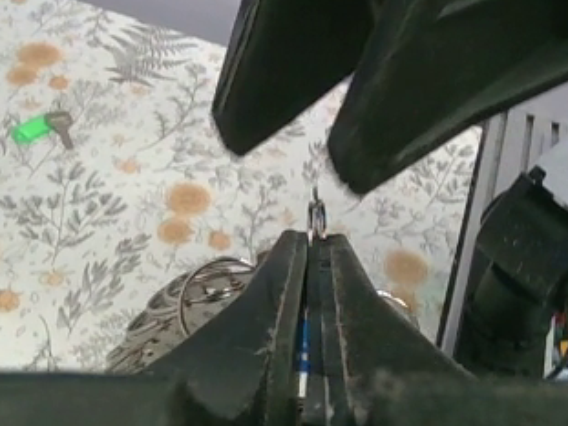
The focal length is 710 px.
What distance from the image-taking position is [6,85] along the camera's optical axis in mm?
724

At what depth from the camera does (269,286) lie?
0.360ft

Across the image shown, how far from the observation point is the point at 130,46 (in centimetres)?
80.0

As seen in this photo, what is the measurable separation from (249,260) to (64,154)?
0.678 feet

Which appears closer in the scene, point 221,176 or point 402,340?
point 402,340

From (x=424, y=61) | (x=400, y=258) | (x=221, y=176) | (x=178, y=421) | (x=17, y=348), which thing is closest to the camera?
(x=178, y=421)

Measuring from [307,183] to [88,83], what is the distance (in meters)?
0.26

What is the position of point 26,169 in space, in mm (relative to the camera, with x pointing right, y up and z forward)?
(-230, 40, 647)

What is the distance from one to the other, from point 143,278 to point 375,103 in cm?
47.8

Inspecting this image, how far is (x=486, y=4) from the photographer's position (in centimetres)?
13.4

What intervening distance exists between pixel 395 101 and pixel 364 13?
0.06m

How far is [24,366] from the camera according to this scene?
1.688 ft

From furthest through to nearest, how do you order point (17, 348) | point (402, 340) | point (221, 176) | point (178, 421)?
point (221, 176) > point (17, 348) > point (402, 340) > point (178, 421)

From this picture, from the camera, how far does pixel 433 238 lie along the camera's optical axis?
65.2cm

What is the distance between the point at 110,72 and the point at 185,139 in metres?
0.13

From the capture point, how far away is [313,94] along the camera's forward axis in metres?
0.17

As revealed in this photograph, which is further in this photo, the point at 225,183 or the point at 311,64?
the point at 225,183

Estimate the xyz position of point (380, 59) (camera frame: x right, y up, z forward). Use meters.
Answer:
(0.017, 0.028, 0.126)

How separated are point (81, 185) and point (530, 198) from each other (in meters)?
0.38

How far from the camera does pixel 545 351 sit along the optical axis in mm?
568

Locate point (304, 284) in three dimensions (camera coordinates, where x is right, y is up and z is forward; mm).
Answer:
(3, -11, 114)

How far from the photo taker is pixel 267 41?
15.8 centimetres

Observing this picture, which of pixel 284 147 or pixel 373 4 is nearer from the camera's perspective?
pixel 373 4
